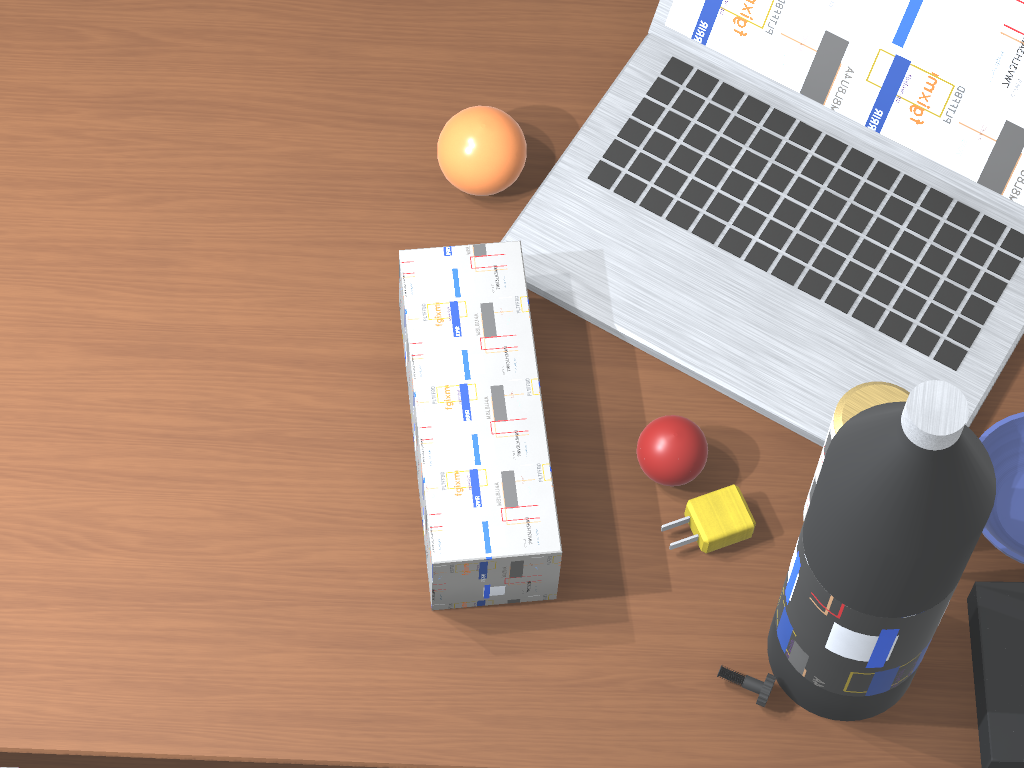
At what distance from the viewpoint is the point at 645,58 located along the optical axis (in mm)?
1692

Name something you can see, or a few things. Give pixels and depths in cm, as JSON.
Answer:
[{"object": "ball", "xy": [481, 150], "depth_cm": 160.6}, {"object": "bolt", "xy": [750, 683], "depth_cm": 148.9}]

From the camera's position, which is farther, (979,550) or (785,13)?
(785,13)

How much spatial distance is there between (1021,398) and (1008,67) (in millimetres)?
206

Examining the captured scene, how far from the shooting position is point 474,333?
152.6cm

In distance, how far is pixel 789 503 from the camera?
155.8cm

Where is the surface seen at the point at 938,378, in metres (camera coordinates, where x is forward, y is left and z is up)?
(1.588, -0.262, 0.003)

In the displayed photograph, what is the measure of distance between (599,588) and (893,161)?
0.354 m

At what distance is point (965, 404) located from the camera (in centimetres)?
124.1

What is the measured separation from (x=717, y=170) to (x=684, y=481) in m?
0.227

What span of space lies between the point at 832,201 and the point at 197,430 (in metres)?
0.427

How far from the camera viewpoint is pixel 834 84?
166.0 centimetres

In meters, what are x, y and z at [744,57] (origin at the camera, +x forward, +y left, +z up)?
(1.679, -0.151, 0.212)

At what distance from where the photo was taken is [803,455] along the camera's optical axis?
1.574 meters

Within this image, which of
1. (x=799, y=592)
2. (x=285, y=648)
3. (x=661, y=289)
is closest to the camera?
(x=799, y=592)

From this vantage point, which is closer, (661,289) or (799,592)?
(799,592)

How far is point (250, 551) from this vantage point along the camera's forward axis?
153.1 centimetres

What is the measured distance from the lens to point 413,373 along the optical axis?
4.962ft
